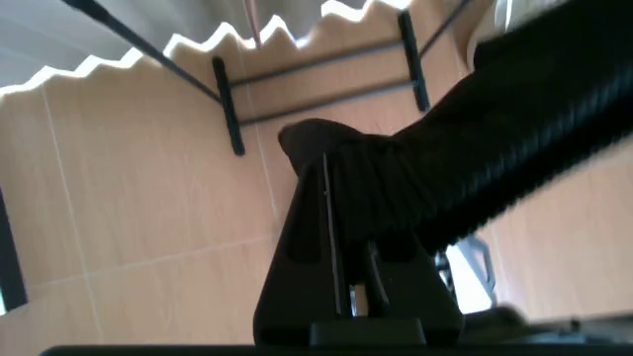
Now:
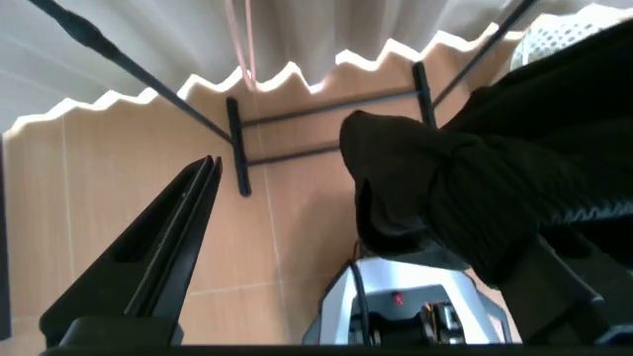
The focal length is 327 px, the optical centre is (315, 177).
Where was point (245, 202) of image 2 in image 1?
[240, 161]
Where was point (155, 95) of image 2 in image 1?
[139, 57]
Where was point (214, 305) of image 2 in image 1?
[219, 260]
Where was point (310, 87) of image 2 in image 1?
[296, 42]
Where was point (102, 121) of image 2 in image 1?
[85, 88]
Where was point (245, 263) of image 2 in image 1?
[245, 220]
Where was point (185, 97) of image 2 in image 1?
[170, 58]
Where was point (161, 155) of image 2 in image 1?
[151, 120]
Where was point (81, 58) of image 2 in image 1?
[57, 22]
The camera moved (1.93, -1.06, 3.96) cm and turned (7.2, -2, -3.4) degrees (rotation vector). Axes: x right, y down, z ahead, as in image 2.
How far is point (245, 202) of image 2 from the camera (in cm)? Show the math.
Match in image 1: (240, 161)
Lens distortion: small
Corrected for the turn = (240, 161) rotated by (-7.2, 2, 3.4) degrees = (252, 198)
Shift in x = 252 − 245 = 7 px, too small to triangulate
Depth ≈ 128.1 cm
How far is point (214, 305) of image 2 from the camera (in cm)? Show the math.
Match in image 1: (219, 260)
Lens distortion: small
Corrected for the turn = (219, 260) rotated by (-7.2, 2, 3.4) degrees = (222, 299)
Shift in x = 222 − 214 = 8 px, too small to triangulate
Depth ≈ 122.7 cm
